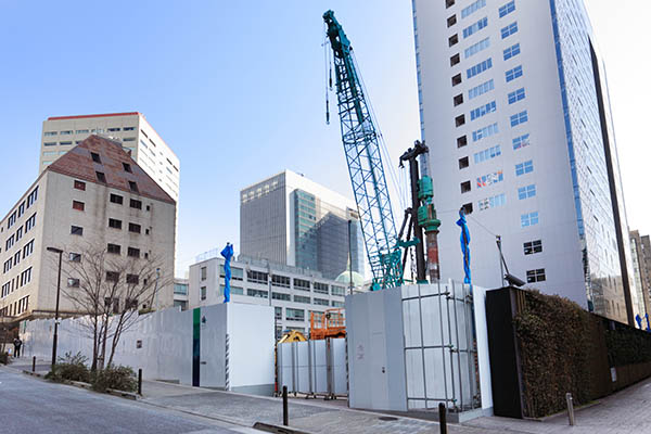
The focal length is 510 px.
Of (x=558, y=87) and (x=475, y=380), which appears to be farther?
(x=558, y=87)

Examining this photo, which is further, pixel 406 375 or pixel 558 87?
pixel 558 87

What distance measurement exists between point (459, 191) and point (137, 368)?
4275 centimetres

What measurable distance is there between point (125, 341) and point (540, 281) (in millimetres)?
39707

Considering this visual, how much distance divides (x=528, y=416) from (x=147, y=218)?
2704 inches

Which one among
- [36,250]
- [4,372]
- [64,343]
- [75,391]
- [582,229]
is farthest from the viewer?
[36,250]

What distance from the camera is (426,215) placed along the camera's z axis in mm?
32375

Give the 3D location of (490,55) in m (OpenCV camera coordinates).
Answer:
(19.31, -18.80, 58.97)

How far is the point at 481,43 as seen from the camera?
60.2 meters

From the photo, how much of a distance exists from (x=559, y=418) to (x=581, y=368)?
4498 millimetres

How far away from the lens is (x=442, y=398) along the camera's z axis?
14234mm

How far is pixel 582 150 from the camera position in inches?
2201

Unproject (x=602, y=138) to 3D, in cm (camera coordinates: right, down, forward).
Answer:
(4354, -1236, 7938)

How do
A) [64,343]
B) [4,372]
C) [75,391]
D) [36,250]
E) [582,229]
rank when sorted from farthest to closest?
[36,250]
[582,229]
[64,343]
[4,372]
[75,391]

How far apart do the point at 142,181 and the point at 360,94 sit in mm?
39575

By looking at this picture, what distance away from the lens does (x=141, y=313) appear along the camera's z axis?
3153 centimetres

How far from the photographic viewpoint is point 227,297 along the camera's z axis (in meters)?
23.3

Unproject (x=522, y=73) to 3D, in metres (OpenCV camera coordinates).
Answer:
(21.81, -15.92, 55.97)

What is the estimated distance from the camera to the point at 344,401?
65.2ft

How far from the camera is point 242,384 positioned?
21.7 m

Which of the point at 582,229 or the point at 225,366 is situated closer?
the point at 225,366

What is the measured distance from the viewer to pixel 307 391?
21906 millimetres

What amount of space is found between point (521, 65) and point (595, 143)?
20081 mm
